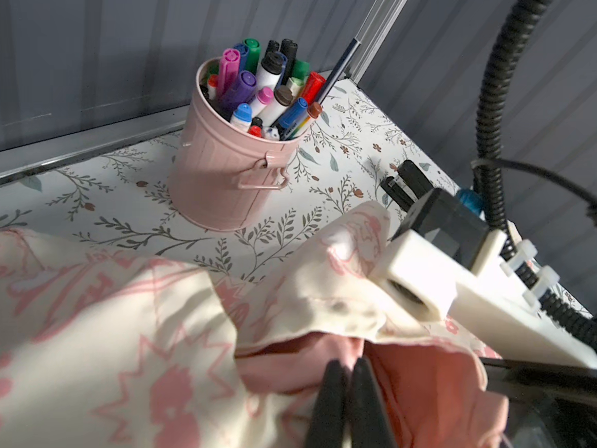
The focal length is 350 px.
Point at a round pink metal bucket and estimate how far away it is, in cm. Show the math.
Position in the image: (230, 166)
Endpoints: (181, 136), (287, 163)
Apparent size = √((287 - 181)² + (163 - 136)²) = 109 px
Actual size ≈ 8.7 cm
Distance = focal length · actual size / apparent size = 350 · 8.7 / 109 = 27.9 cm
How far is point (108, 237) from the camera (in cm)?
26.5
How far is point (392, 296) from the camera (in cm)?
12.6
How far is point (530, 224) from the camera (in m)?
0.63
